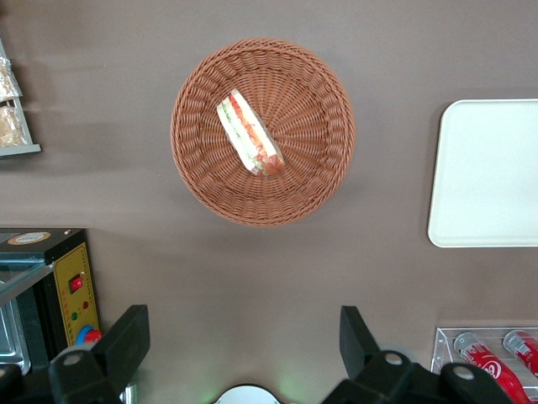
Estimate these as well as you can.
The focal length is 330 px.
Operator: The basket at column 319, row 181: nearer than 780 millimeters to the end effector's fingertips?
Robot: yes
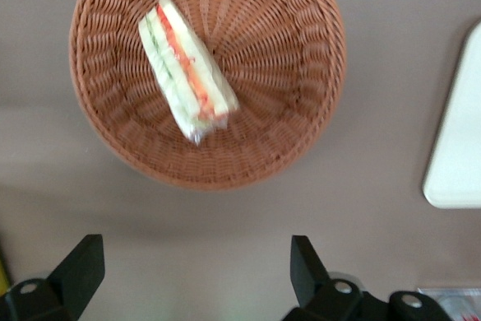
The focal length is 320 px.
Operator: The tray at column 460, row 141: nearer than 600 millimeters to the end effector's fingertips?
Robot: yes
